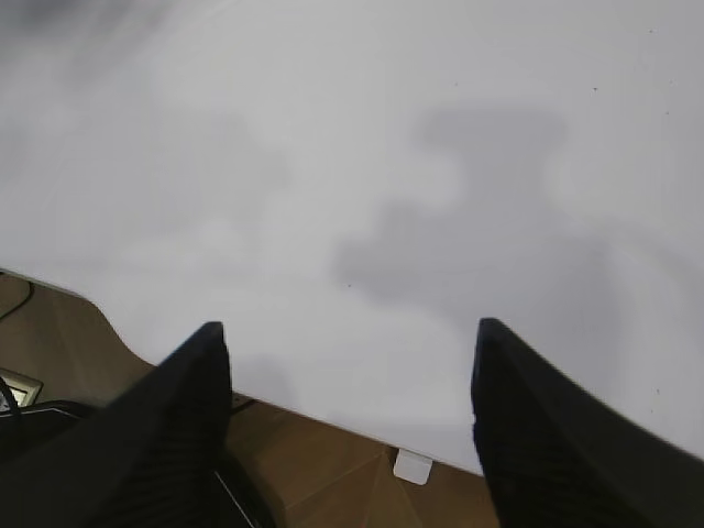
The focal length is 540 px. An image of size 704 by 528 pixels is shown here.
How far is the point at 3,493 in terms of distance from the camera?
0.209 ft

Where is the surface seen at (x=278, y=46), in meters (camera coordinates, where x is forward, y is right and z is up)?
(0.397, -0.056, 0.145)

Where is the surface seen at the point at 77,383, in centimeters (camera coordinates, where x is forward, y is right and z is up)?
(103.1, -52.5, -26.4)

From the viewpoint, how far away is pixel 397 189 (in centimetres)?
36.2

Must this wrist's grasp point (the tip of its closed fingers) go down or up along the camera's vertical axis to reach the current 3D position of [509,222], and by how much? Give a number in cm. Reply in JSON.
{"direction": "up", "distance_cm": 4.0}

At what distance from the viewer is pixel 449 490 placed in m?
1.026

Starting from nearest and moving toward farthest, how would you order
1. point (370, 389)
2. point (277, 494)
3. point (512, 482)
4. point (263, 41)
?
point (512, 482) → point (370, 389) → point (263, 41) → point (277, 494)

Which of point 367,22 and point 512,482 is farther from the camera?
point 367,22

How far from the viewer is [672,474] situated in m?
0.066

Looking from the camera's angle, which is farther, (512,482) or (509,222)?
(509,222)

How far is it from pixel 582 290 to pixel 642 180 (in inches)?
3.77

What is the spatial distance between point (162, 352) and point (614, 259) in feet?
0.947

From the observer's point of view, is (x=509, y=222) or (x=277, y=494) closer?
(x=509, y=222)

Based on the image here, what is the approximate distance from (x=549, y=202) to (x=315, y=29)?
0.697 ft

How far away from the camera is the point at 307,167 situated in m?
0.364

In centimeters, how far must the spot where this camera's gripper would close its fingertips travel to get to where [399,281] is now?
22.1

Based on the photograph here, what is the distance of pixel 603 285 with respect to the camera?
1.139 ft

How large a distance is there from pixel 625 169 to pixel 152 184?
0.321 metres

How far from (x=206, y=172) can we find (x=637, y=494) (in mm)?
333

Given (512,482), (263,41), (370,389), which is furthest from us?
(263,41)

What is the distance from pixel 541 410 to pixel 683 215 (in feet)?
1.137

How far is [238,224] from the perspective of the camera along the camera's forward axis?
0.346 m

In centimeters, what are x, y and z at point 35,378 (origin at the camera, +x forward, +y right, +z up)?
(103.5, -60.7, -25.7)

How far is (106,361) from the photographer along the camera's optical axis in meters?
1.047

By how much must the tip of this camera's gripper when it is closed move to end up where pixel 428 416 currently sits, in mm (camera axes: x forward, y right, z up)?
(192, 44, -74)

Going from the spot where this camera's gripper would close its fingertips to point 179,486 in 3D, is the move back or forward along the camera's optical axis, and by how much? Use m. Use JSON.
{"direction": "back", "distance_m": 0.031}

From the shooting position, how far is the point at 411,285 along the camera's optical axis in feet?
1.114
